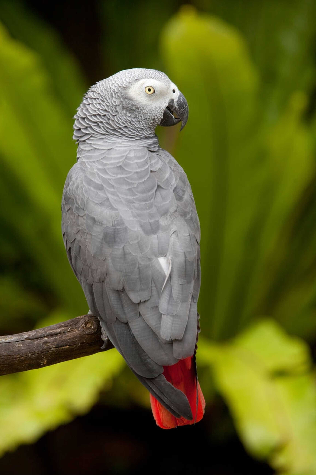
Q: When you look at this picture and think about how far things are from the camera, which would you say is nearer, the point at column 190, row 303 or the green leaf at column 219, row 156?
A: The nearer one is the point at column 190, row 303.
Q: distance camera the point at column 276, row 362
In centimeters, please.
A: The point at column 276, row 362 sits about 100.0cm away.
Q: Which is more close to camera, the point at column 198, row 151 or the point at column 103, row 129?
A: That would be the point at column 103, row 129.
